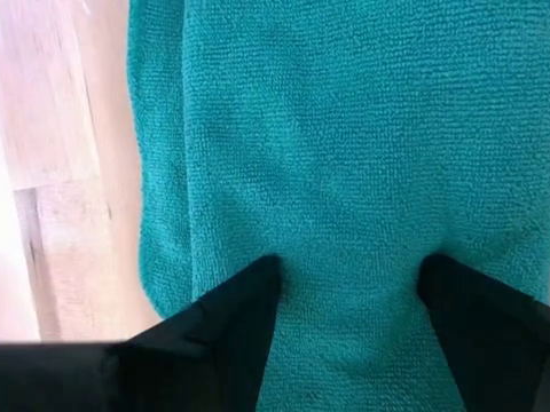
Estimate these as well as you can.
Work out how much the end effector should move sideways and vertically to point at the cloth at (348, 309).
3 millimeters left and 9 millimeters down
